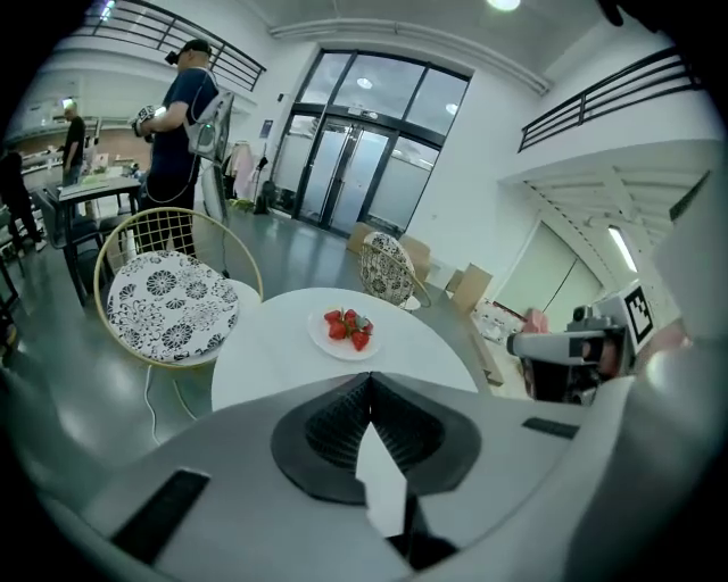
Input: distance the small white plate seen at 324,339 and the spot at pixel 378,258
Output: Close to 61 centimeters.
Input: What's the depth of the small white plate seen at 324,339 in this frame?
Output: About 30 centimeters from the camera.
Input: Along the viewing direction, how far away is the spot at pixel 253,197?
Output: I'd say 312 centimeters.
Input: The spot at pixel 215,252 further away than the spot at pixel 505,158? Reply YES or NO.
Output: NO
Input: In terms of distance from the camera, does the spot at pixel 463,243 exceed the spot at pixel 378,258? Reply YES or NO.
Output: YES
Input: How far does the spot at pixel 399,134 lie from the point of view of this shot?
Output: About 270 centimeters.
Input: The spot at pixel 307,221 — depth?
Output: Its depth is about 379 centimeters.
